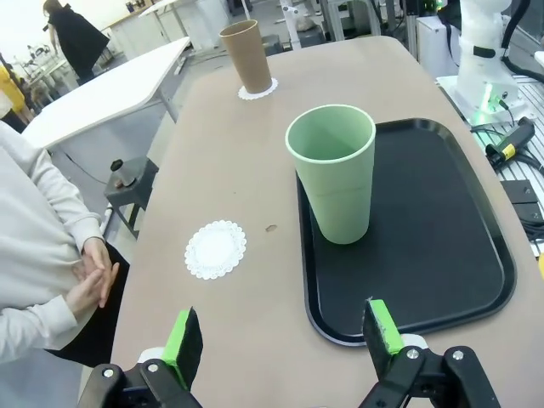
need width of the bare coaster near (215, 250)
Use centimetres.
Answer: 9.8 centimetres.
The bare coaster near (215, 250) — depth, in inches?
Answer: 17.3 inches.
